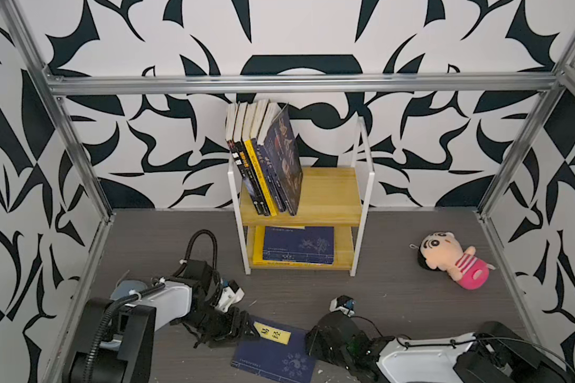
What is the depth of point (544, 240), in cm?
101.4
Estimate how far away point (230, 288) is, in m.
0.92
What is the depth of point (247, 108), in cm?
87.0
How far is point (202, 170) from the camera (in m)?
1.18
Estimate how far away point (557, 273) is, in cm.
97.1
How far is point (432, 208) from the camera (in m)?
1.29
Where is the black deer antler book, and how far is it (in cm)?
(254, 180), 86.0 cm
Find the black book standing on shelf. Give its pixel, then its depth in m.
(233, 146), 0.798 m
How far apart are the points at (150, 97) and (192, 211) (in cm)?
35.0
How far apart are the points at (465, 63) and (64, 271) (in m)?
1.12
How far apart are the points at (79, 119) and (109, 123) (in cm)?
7.3
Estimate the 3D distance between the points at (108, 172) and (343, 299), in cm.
77.9
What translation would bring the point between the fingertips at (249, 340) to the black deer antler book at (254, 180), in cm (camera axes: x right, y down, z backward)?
1.7, -35.8, 7.0
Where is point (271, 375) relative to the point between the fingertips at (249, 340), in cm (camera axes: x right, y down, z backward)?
5.3, 7.4, 2.8
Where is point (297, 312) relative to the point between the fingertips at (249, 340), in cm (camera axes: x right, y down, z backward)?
11.5, -5.3, -8.0
